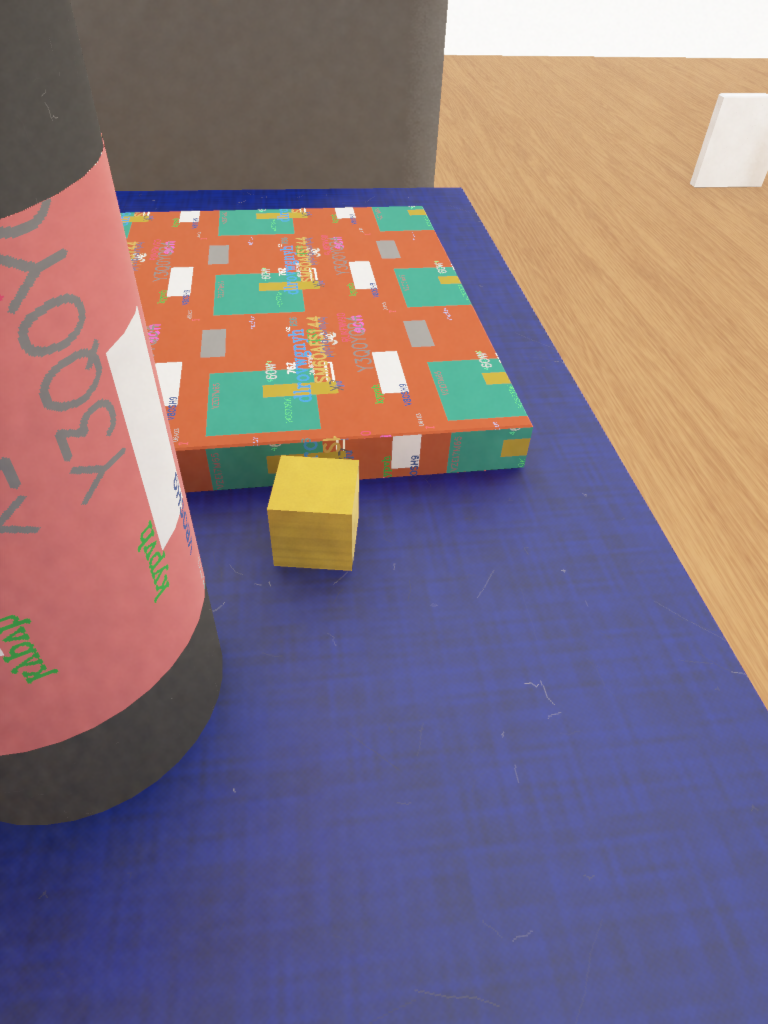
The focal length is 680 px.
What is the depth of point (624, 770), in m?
0.20
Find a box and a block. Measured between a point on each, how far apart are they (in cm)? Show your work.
Box: pixel (318, 345), depth ≈ 32.4 cm
Block: pixel (314, 512), depth ≈ 23.4 cm
Gap across the image ≈ 8.0 cm
Depth gap = 32.4 - 23.4 = 9.0 cm
Distance = √(gap across the image² + depth gap²) = √(8.0² + 9.0²) = 12.0 cm
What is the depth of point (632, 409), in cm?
147.7
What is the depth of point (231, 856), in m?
0.18
